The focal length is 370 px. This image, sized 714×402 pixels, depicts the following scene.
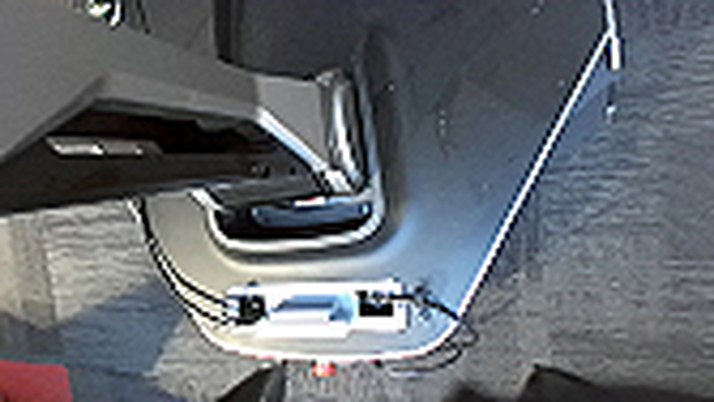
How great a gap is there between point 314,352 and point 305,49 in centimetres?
36.2

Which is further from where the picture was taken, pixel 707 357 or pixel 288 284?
pixel 707 357

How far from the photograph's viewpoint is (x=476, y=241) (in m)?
0.374

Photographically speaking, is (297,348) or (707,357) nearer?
(297,348)

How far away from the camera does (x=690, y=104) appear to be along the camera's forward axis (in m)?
0.571

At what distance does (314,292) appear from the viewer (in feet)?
1.397

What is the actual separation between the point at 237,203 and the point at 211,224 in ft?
0.221

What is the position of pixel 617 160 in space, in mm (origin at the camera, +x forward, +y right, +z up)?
(608, 416, 65)

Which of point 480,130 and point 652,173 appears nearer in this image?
point 480,130

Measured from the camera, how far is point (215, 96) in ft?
0.700

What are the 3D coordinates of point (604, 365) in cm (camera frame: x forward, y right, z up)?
(65.4, 42.8, -28.5)

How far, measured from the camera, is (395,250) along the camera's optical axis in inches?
15.68

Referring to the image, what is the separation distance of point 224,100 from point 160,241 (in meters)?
0.353

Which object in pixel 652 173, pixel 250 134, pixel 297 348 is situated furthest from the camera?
pixel 652 173

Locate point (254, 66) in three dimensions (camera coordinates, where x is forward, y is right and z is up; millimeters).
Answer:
(483, -134, 175)

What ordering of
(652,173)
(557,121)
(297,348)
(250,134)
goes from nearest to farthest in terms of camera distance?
(250,134) → (557,121) → (297,348) → (652,173)

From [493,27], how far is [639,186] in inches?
16.43

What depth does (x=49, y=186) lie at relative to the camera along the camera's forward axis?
0.433ft

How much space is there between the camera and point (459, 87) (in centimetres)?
37.9

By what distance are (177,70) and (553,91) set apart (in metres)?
0.322

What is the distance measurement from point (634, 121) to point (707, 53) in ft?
0.406

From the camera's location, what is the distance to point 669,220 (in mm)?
598

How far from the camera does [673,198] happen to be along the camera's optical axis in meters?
0.592
